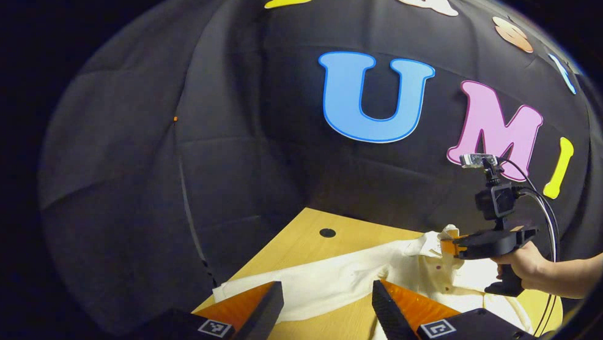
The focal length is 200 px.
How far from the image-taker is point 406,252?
502mm

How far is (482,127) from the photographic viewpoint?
0.371 meters

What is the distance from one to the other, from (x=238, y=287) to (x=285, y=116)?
57.3cm

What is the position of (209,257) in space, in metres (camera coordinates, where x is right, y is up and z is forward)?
(-0.399, -0.389, 0.671)

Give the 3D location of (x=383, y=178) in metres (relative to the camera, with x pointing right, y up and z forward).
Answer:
(0.260, -0.027, 0.585)

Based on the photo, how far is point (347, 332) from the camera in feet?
0.808

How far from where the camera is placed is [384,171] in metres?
0.574

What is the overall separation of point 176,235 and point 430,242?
0.891 meters

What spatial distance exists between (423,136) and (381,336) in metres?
0.580

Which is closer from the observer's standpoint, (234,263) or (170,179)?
(170,179)

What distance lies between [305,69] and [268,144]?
1.070 feet

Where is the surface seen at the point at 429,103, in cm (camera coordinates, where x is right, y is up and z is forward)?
(34.3, 22.8, 43.4)

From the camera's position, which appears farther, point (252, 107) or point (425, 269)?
point (252, 107)

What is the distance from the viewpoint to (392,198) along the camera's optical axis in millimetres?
595

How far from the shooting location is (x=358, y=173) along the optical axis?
61.6 cm

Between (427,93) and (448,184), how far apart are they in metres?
0.328

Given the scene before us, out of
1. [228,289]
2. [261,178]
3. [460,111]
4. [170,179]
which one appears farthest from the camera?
[261,178]

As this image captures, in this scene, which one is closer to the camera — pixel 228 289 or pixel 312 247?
pixel 228 289

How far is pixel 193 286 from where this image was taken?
0.599 m

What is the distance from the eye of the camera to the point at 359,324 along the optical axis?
263mm

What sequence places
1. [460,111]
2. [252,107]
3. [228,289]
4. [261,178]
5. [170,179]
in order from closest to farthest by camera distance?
1. [228,289]
2. [460,111]
3. [170,179]
4. [252,107]
5. [261,178]

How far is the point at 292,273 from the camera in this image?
15.79 inches

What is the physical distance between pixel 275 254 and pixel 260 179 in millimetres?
355
